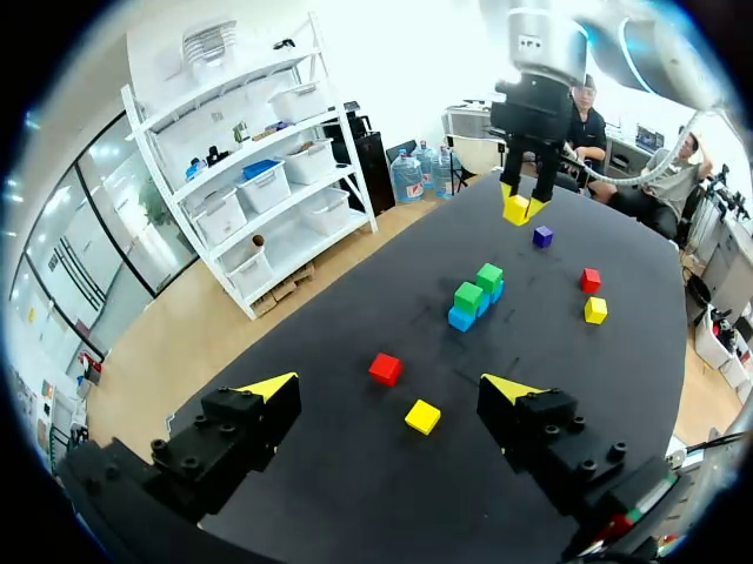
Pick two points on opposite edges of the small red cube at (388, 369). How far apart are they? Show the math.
Physical size ≈ 3.9 cm
Opposite edges: (372, 362), (399, 375)
Size in pixels = √((399 − 372)² + (375 − 362)²) = 30 px
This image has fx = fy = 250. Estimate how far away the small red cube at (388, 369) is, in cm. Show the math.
Depth = focal length × physical size ÷ size in pixels = 250 × 3.9 ÷ 30 = 32.5 cm
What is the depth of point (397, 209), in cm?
207.1
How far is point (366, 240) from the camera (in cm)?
184.0
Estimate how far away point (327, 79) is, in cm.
103.5
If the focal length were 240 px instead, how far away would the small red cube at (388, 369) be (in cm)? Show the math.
Depth = focal length × physical size ÷ size in pixels = 240 × 3.9 ÷ 30 = 31.2 cm
